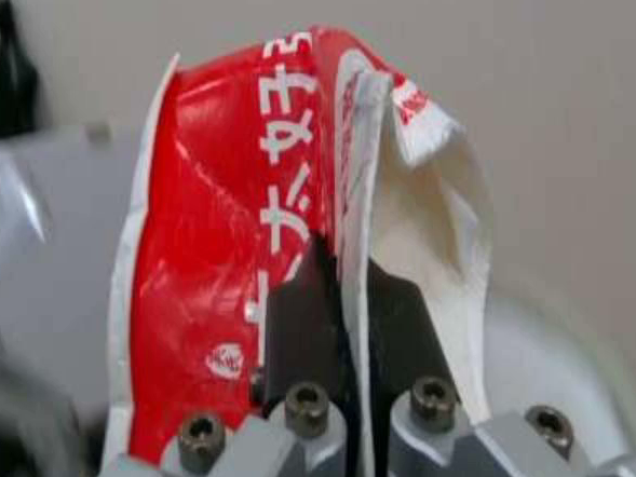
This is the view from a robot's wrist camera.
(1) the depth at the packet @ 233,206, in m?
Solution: ~0.156 metres
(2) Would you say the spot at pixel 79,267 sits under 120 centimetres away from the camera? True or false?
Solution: true
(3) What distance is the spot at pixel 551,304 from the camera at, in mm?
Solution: ~680 millimetres
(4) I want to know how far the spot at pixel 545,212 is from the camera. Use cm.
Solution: ~65.7 centimetres
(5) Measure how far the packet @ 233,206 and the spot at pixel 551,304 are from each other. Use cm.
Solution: ~61.7 centimetres
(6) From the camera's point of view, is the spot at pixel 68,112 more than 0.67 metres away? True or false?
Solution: true
